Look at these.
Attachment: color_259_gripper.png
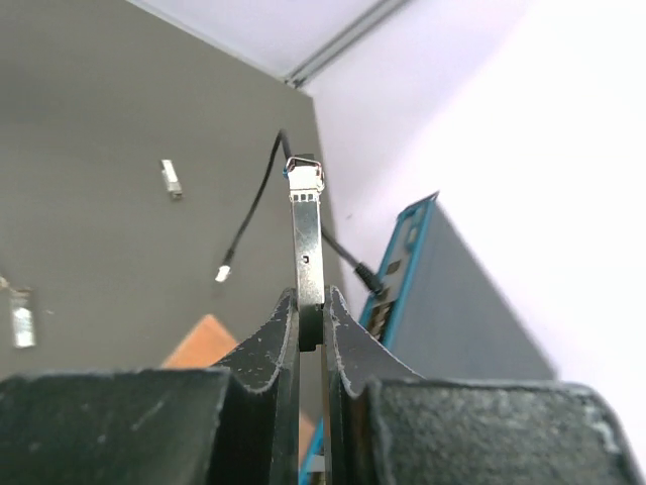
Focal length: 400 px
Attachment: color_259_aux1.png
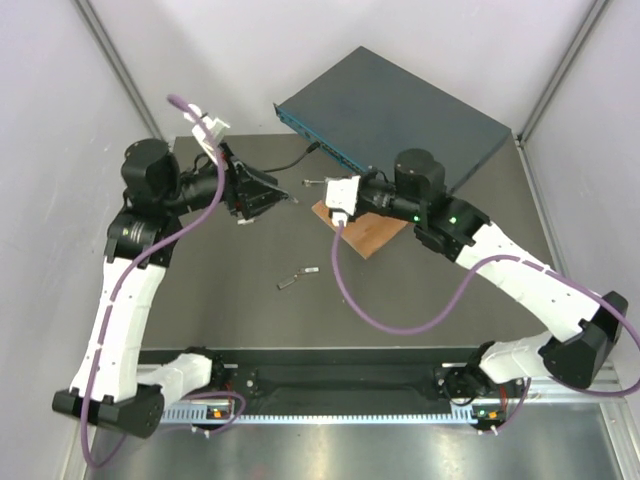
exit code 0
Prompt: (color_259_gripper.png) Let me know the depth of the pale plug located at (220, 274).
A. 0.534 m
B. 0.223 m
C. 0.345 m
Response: A.

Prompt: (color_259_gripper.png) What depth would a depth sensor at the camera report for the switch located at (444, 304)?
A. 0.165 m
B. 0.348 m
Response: B.

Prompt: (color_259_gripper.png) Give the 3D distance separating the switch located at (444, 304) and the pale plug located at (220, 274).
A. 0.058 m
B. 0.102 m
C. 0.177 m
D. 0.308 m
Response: D.

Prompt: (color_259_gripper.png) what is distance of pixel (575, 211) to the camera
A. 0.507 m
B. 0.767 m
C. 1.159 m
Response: A.

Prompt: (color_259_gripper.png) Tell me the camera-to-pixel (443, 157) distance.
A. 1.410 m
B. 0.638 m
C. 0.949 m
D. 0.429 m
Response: B.

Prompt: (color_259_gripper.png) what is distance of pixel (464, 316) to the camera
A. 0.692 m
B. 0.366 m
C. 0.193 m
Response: B.

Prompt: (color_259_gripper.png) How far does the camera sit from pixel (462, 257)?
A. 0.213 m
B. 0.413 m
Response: B.

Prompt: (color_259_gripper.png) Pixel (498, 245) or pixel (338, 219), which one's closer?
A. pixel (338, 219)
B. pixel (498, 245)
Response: B.

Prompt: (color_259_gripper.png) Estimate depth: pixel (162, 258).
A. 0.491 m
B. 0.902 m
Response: A.

